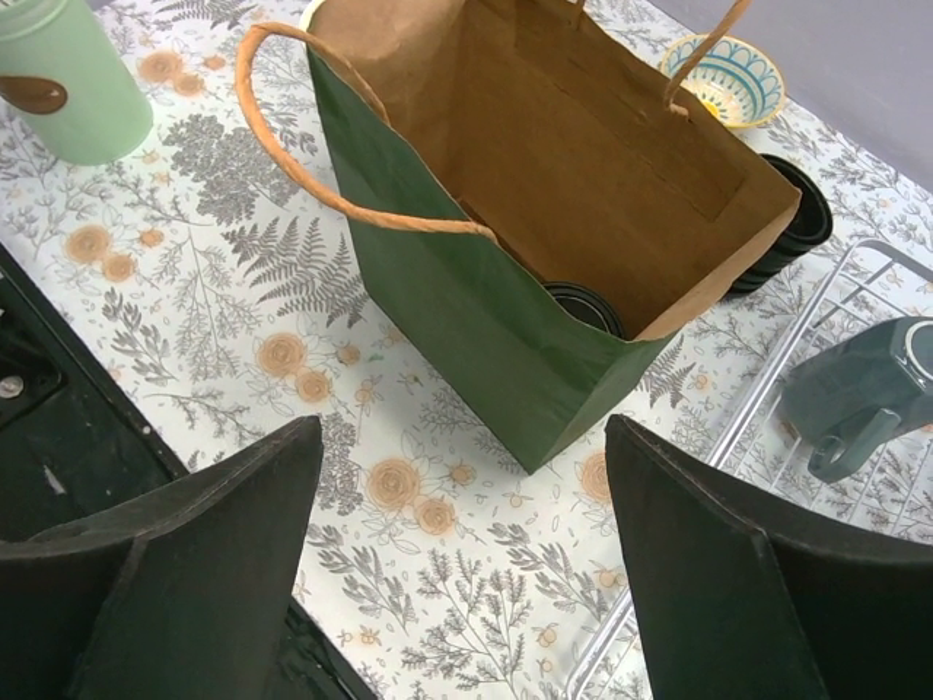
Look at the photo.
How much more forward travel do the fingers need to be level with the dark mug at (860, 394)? Approximately 154 mm.
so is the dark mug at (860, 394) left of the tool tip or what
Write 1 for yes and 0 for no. 0
